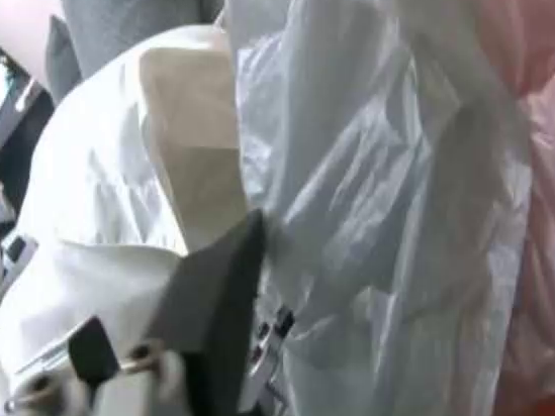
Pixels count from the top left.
larger camera distance the spot at pixel x=197, y=69 or the spot at pixel x=6, y=312	spot at pixel x=6, y=312
the spot at pixel x=124, y=148 depth (millimeters)	406
distance camera to the spot at pixel x=134, y=90 (millimeters)	384
true distance the spot at pixel x=6, y=312 to the spot at pixel x=134, y=90 (millimeters)	253
depth reading for the spot at pixel x=82, y=158 (millimeters)	440
estimated depth of the spot at pixel x=224, y=112 (millimeters)	427
